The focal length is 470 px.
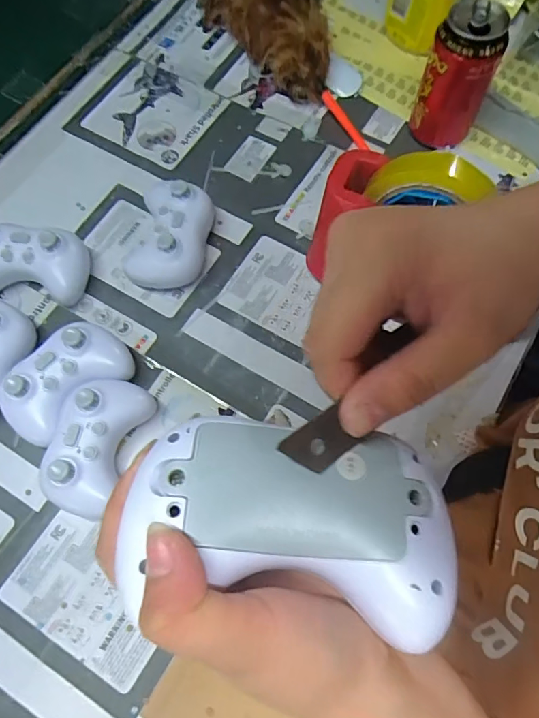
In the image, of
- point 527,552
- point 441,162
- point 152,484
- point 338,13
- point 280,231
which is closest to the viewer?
point 152,484

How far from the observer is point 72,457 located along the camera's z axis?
0.36m

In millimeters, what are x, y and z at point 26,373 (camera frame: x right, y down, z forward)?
(-201, 13, 383)

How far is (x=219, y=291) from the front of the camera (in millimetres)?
463

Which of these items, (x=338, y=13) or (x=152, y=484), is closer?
(x=152, y=484)

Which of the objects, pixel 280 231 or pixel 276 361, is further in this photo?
pixel 280 231

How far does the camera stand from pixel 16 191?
0.51 m

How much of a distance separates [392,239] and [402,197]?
250 mm

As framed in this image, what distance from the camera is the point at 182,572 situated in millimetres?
125

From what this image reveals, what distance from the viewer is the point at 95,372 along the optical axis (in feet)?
1.30

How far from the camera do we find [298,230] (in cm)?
49.0

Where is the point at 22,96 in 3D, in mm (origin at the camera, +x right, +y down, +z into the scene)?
(-294, -310, 577)

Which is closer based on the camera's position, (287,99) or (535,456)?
(535,456)

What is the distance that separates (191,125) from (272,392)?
334mm

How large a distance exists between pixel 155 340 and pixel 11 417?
0.14 meters

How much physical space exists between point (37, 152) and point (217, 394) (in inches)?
13.88

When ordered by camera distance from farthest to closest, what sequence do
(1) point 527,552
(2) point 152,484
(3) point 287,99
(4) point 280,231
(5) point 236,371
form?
1. (3) point 287,99
2. (4) point 280,231
3. (5) point 236,371
4. (1) point 527,552
5. (2) point 152,484

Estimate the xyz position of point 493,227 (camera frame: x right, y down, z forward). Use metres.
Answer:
(0.072, -0.042, 0.156)

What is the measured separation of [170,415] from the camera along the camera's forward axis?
41.1 cm

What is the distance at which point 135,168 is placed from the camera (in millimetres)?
524

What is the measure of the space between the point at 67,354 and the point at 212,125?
1.065 ft

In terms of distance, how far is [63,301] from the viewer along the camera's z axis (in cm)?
44.9

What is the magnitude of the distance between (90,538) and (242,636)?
0.29 m
